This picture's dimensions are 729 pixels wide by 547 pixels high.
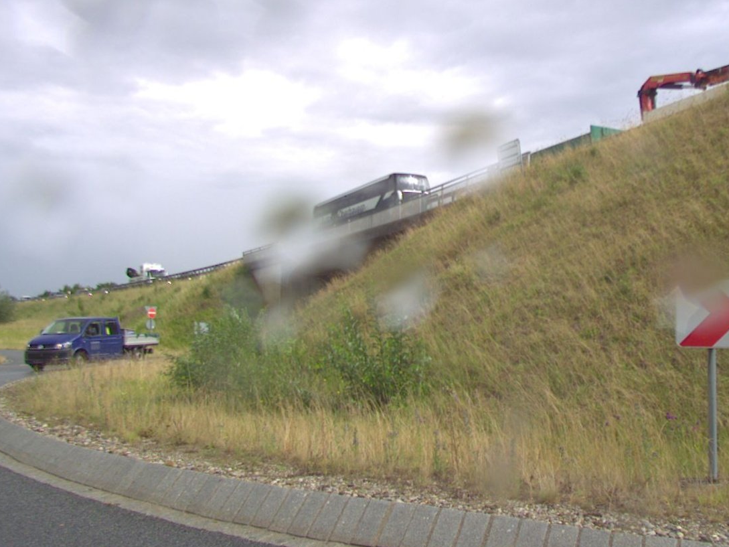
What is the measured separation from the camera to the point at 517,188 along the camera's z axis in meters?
18.1

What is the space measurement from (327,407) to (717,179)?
7.63m

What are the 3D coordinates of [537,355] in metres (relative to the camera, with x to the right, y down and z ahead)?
(2.39, 1.11, 8.98)

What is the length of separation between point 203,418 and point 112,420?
4.70 feet

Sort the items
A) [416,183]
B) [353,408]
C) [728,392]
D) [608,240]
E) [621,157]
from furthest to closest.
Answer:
[416,183] > [621,157] > [608,240] > [353,408] > [728,392]

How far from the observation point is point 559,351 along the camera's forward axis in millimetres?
8809

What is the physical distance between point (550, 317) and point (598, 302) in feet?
2.49

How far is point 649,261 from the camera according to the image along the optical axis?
32.4ft

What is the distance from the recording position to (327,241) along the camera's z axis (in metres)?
43.6

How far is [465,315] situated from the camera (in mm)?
11893

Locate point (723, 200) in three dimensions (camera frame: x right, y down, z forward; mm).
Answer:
(5874, -1181, 10334)

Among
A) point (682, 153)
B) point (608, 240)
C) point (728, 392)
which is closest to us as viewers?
point (728, 392)

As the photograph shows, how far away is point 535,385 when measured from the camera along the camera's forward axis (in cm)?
818

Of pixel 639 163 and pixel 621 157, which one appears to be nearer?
pixel 639 163

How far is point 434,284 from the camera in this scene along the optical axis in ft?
49.4

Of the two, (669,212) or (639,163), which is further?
(639,163)

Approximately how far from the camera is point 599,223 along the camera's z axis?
1240 centimetres

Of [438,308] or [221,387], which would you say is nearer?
[221,387]

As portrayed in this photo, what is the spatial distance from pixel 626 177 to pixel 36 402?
1159 centimetres

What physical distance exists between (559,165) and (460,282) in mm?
7113

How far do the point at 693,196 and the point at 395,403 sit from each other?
21.1ft

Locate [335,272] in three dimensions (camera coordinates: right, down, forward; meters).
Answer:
(-1.85, -0.02, 46.90)

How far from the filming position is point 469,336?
1092cm
